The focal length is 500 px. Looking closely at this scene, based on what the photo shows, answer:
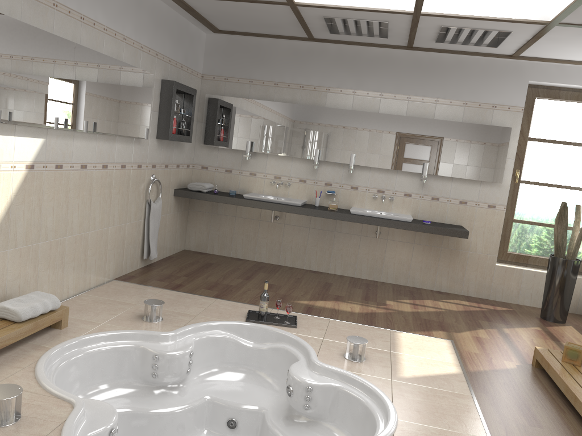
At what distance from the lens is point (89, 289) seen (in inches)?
167

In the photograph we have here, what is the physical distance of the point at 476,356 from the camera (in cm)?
380

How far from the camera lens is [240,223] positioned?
609cm

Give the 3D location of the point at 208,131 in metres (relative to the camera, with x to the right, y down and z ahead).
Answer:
(-0.98, -1.02, 5.96)

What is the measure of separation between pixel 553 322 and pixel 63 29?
5.03m

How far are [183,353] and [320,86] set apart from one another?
11.7ft

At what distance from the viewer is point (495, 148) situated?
540 centimetres

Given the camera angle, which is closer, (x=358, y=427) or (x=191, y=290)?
(x=358, y=427)

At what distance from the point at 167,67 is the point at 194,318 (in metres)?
2.62

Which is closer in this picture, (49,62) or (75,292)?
(49,62)

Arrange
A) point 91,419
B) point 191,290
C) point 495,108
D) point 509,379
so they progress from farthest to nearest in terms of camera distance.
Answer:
1. point 495,108
2. point 191,290
3. point 509,379
4. point 91,419

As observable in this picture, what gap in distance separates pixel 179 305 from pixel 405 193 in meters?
2.89

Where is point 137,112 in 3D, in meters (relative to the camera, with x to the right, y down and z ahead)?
(-1.35, -0.93, 4.43)

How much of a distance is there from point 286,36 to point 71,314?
143 inches

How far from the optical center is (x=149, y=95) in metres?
4.59

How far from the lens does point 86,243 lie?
161 inches

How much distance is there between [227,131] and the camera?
591cm

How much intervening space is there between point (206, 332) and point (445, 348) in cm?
184

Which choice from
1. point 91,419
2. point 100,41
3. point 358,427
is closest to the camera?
point 91,419

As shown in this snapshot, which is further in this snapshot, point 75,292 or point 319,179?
point 319,179

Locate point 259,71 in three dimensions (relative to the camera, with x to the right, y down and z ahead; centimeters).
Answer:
(-37, -170, 586)

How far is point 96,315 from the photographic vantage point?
3.66m

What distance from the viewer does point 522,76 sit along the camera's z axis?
535cm
